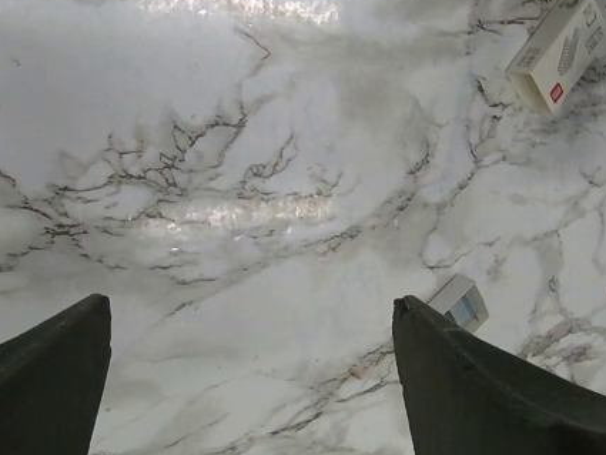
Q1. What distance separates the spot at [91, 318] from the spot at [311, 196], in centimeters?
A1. Around 13.9cm, point to point.

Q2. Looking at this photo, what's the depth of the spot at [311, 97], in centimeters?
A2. I'd estimate 23.9cm.

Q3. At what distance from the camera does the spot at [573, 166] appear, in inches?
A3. The spot at [573, 166] sits about 13.5in away.

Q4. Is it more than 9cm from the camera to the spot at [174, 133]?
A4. yes

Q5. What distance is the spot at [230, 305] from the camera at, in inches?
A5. 9.7in or so.

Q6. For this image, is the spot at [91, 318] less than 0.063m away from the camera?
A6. no

